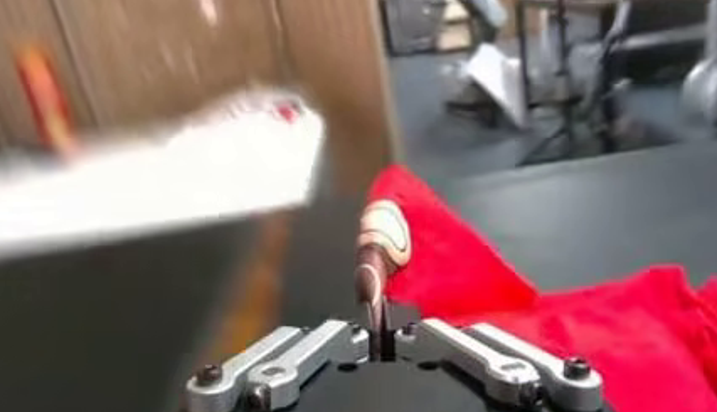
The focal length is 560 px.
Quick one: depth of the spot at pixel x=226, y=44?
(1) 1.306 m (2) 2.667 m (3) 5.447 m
1
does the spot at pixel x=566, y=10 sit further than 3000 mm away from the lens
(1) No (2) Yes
1
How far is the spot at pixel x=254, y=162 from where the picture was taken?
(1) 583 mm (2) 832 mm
2
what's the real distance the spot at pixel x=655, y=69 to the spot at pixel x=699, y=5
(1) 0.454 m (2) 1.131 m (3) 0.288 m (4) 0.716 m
1
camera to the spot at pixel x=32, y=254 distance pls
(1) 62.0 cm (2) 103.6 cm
1
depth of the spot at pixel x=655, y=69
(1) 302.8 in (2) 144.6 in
2
